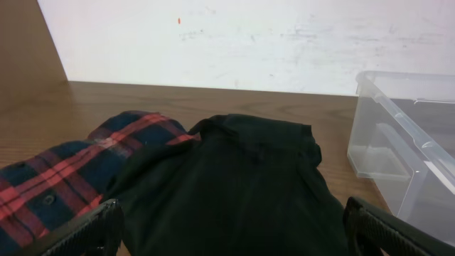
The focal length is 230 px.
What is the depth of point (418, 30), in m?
0.49
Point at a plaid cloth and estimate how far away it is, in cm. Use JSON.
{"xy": [52, 185], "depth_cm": 25.4}
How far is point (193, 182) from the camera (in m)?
0.27
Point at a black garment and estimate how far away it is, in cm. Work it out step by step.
Position in the image: (222, 195)
Opposite edges: (110, 184), (325, 184)
Size in pixels = 325 − 110 = 215 px
Real size ≈ 25.6 cm
Distance from the camera = focal length × real size ÷ size in pixels = 230 × 25.6 ÷ 215 = 27.4 cm
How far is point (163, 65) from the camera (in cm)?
59.8
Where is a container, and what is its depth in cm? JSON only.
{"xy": [402, 141], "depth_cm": 23.7}
